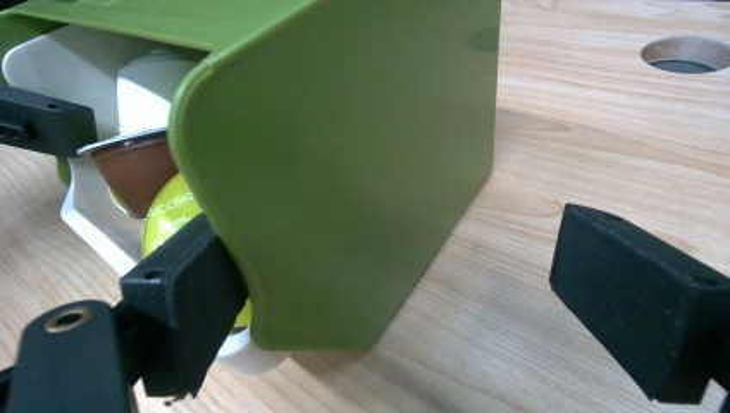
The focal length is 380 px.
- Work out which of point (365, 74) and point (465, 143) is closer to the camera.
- In the depth comparison of point (365, 74) and point (465, 143), the closer one is point (365, 74).
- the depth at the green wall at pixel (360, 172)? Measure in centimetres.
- From the viewpoint of this photo, the green wall at pixel (360, 172) is 10.6 cm away.
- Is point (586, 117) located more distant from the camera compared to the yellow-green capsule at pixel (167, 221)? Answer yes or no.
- yes
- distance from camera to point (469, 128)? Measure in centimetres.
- Judging by eye, point (469, 128) is 16.1 cm from the camera.
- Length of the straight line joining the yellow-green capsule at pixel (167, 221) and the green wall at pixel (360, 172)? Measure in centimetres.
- The actual distance between the yellow-green capsule at pixel (167, 221) and the green wall at pixel (360, 172) is close to 5.5 cm.
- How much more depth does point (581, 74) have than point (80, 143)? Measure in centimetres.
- Point (581, 74) sits deeper in the scene than point (80, 143), by 10.6 cm.
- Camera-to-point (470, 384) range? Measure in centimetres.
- From the viewpoint of this photo, point (470, 384) is 13.9 cm away.
